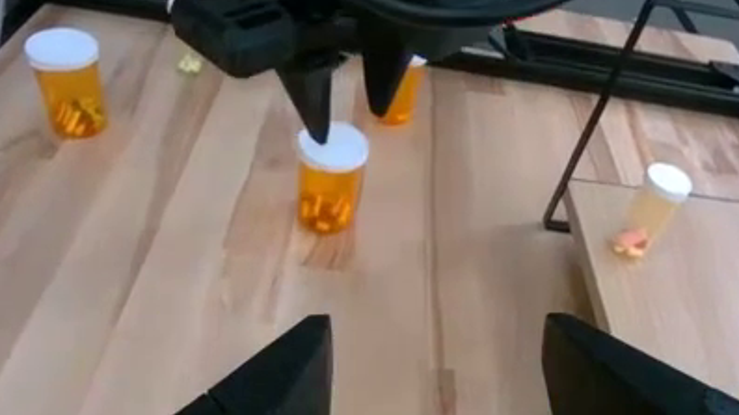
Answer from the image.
Of the spot at pixel (127, 235) and the spot at pixel (298, 97), the one farther from the camera is the spot at pixel (127, 235).
From the lens, the spot at pixel (732, 401) is about 6.9cm away.
As for the spot at pixel (211, 294) and the spot at pixel (118, 60), the farther away is the spot at pixel (118, 60).
